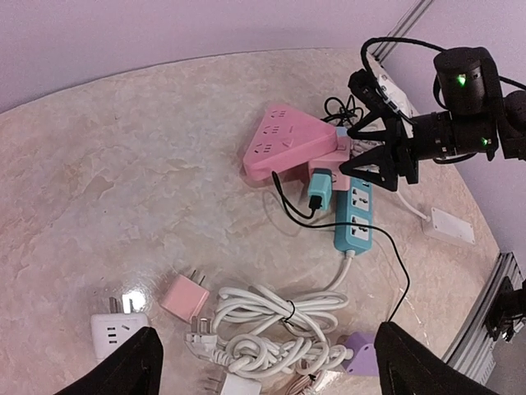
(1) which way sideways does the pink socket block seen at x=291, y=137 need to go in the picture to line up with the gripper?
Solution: left
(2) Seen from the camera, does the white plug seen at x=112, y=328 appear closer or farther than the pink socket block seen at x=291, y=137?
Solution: closer
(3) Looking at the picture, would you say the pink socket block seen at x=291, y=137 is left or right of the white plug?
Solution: right
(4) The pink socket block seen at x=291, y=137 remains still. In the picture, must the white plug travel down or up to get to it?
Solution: up
